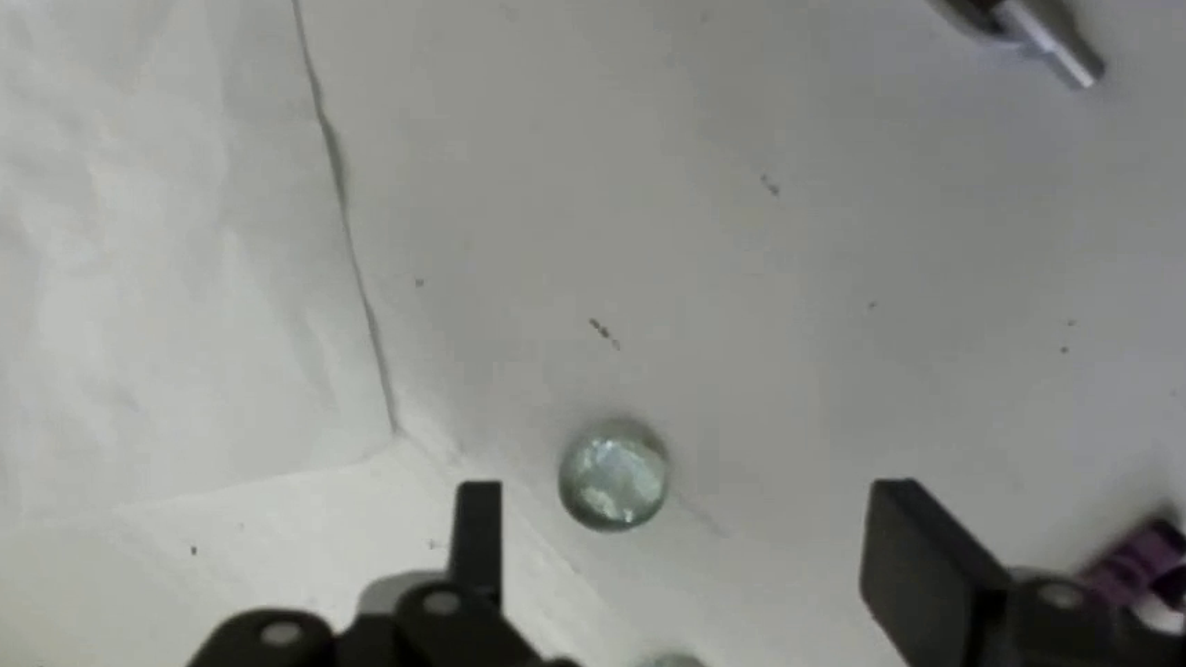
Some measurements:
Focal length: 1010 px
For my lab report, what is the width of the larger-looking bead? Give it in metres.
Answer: 0.022m
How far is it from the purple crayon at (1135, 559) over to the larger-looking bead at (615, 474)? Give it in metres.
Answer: 0.107m
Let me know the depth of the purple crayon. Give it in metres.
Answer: 0.203m
